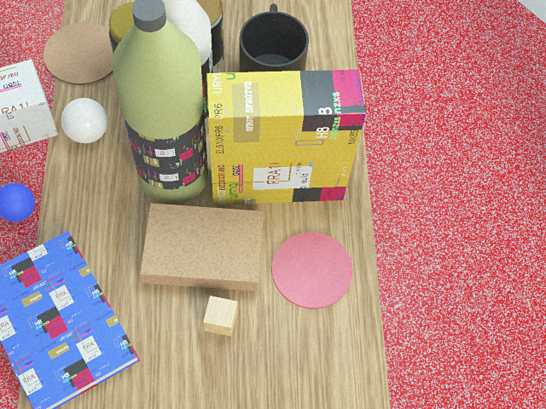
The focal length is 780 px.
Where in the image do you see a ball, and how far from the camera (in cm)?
(14, 202), 91.5 cm

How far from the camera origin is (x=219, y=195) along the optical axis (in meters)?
0.949

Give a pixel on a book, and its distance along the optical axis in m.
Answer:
(54, 323), 0.876 m

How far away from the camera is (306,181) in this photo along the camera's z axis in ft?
3.049

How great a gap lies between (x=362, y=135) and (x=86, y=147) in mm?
357

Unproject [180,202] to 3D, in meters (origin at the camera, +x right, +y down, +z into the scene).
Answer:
(-0.114, -0.003, 0.967)

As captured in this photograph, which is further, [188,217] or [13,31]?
[13,31]

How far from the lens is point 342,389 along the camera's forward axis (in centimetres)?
87.4

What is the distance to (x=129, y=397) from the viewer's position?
0.861m

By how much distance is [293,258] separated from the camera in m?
0.939

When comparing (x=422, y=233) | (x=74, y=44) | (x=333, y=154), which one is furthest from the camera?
(x=74, y=44)

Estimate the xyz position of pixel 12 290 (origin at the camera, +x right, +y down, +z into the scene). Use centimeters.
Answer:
(-29.6, 9.8, 89.1)

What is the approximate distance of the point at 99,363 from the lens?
85.7 cm

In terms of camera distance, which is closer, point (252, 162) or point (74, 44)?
point (252, 162)

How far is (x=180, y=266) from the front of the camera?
35.47 inches

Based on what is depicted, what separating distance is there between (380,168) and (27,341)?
0.477 m

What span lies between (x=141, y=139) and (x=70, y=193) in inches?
6.99

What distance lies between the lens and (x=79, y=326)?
0.875m

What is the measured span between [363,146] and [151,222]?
0.296 m
